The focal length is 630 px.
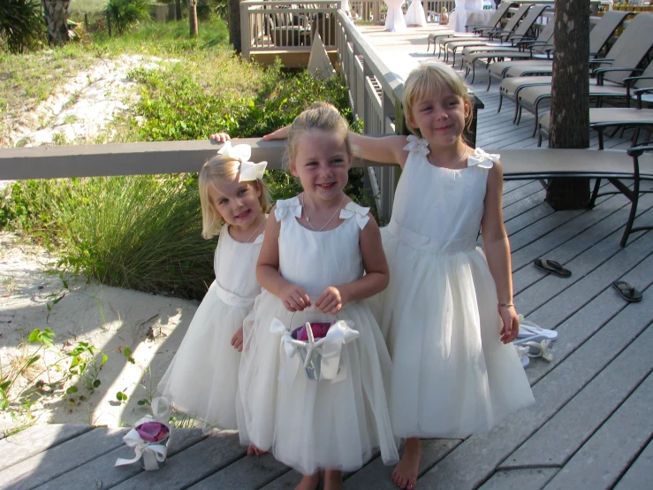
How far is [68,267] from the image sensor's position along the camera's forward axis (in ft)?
13.9

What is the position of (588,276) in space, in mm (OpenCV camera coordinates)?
(1522, 182, 3668)

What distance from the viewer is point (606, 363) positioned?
2.78 metres

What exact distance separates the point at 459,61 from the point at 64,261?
462 inches

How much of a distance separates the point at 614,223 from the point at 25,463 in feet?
12.9

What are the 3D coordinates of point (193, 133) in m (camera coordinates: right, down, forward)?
(-1.66, -1.39, 7.94)

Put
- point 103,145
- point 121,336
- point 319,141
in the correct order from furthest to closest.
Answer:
point 121,336 > point 103,145 > point 319,141

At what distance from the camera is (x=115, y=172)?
2928mm

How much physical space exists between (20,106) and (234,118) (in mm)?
3300

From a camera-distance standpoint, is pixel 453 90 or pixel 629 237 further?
pixel 629 237

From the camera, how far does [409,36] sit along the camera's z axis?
62.2 feet

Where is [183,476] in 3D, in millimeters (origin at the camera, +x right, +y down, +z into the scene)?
(-506, 817, 2236)

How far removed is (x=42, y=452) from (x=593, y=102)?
298 inches

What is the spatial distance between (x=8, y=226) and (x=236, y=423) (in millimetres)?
3506

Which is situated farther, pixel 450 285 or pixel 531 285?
pixel 531 285

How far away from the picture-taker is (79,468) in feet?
7.47

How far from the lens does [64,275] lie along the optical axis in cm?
421

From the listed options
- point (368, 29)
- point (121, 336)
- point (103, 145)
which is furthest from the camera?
point (368, 29)

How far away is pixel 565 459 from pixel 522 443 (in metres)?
0.16

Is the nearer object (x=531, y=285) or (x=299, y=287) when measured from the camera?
(x=299, y=287)

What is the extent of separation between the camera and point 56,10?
1416 centimetres

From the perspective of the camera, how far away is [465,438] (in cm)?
236

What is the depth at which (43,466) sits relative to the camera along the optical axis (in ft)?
7.53
